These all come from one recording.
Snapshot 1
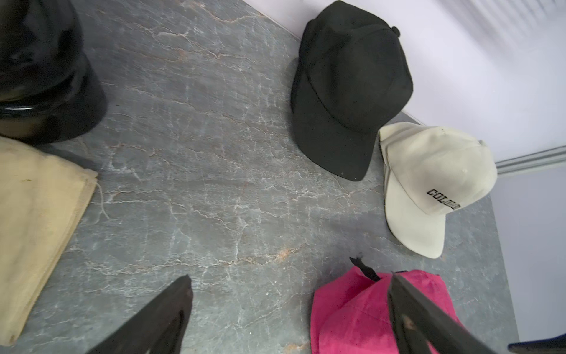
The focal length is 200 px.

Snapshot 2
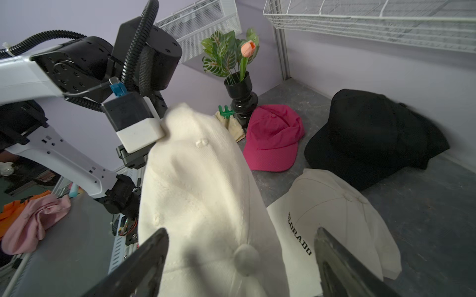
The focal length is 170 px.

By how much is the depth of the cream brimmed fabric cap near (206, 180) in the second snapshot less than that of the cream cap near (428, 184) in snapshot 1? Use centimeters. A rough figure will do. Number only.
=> 24
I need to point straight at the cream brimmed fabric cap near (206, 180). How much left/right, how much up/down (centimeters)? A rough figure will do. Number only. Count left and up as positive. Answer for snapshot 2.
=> (2, 2)
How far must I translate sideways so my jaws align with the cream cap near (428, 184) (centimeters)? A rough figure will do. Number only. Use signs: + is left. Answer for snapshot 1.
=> -26
